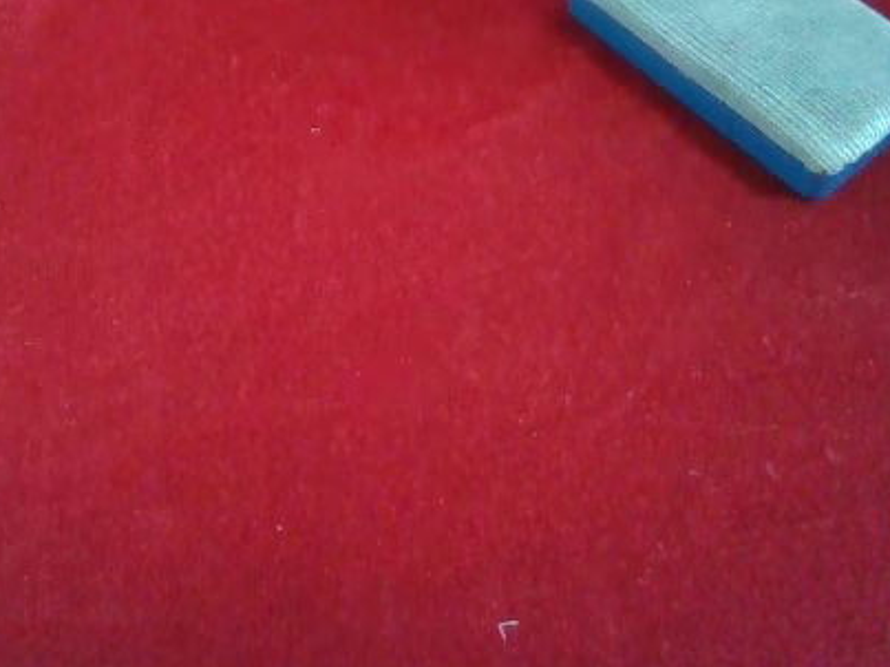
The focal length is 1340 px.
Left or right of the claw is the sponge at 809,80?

right

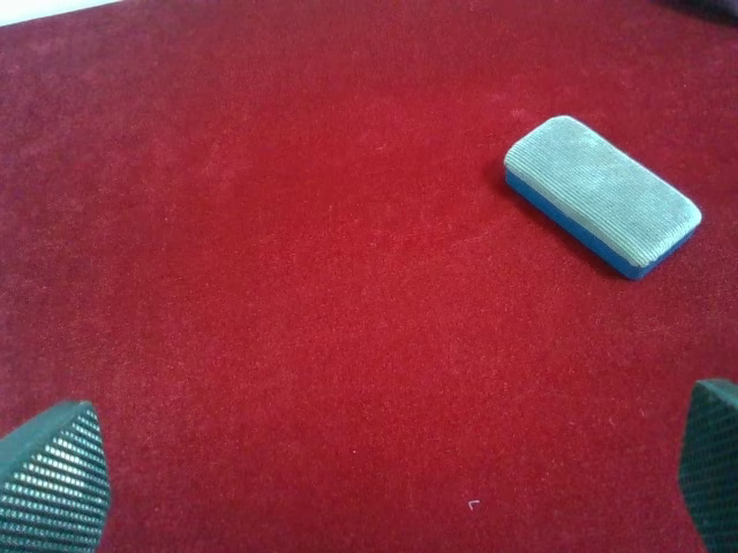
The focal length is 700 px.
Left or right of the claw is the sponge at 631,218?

right

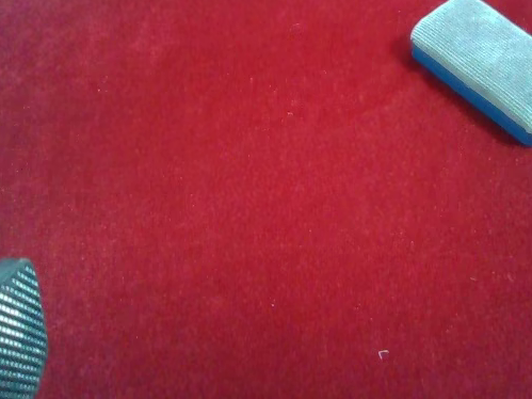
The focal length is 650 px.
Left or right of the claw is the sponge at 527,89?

right

